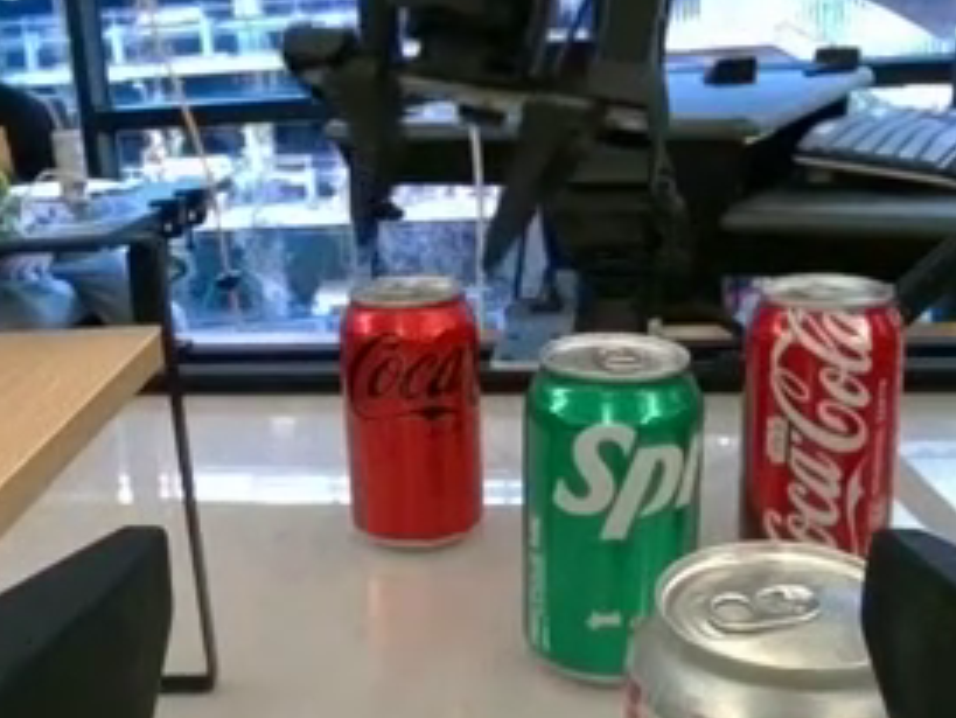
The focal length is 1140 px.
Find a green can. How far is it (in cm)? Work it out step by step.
Pixel: (614, 418)
Edge pixels: (527, 507), (698, 507)
Apparent span = 698 - 527 = 171 px
Actual span: about 6.1 cm
Depth = focal length * actual span / apparent span = 1140 * 6.1 / 171 = 40.7 cm
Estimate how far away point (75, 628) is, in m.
0.083
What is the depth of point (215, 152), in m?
3.523
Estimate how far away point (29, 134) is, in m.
2.693
